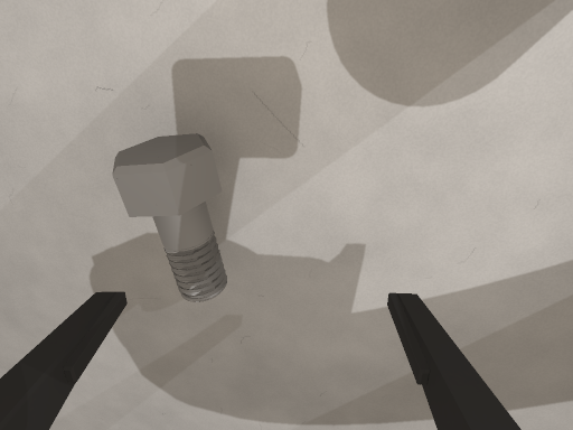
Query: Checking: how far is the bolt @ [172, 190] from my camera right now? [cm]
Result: 11.3
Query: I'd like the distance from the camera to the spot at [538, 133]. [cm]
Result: 11.6
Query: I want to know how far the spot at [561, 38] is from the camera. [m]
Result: 0.102
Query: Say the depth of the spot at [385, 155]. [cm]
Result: 12.7
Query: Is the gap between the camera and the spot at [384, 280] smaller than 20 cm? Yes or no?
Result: yes
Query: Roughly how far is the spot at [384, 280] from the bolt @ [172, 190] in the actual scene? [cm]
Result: 9.3
